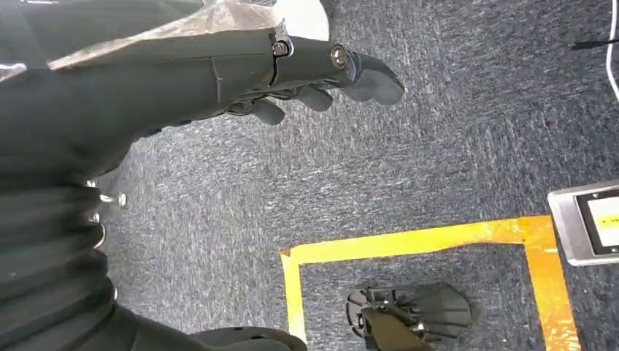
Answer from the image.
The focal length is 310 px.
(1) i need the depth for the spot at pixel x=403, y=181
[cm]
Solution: 61.1 cm.
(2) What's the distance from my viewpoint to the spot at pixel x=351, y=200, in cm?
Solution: 66.2 cm.
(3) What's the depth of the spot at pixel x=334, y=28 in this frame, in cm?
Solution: 73.0 cm.
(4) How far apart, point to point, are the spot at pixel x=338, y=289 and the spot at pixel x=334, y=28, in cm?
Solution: 59.0 cm.
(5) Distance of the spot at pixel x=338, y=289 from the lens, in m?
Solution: 0.656 m.
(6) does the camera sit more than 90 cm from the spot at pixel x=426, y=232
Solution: Nope.
